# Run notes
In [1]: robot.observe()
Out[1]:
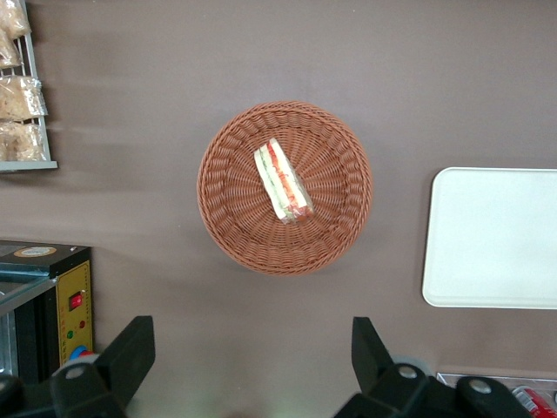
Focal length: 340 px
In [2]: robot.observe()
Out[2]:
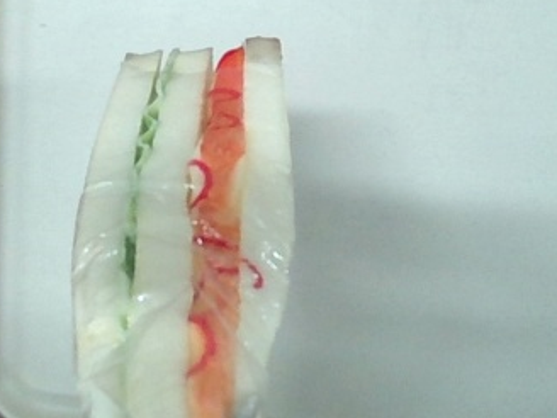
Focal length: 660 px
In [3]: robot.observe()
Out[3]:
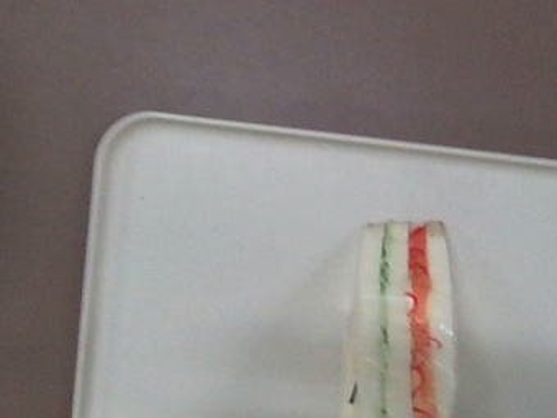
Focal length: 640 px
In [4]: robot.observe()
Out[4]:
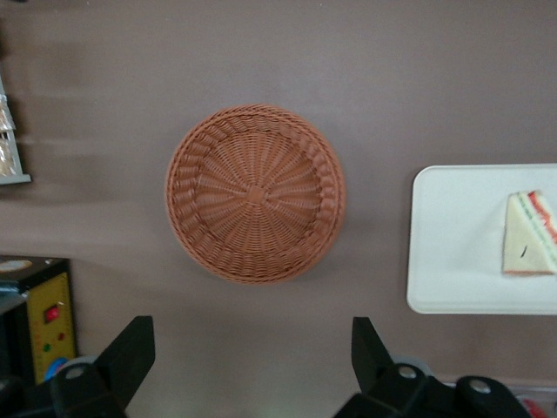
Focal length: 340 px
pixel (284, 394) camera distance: 668 millimetres
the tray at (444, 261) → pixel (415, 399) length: 565 millimetres
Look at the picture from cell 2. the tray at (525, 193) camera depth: 330 millimetres
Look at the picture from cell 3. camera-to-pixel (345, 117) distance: 381 millimetres
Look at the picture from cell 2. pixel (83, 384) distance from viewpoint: 126 millimetres
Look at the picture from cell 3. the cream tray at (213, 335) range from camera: 391 millimetres
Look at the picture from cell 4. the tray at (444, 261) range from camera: 596 millimetres
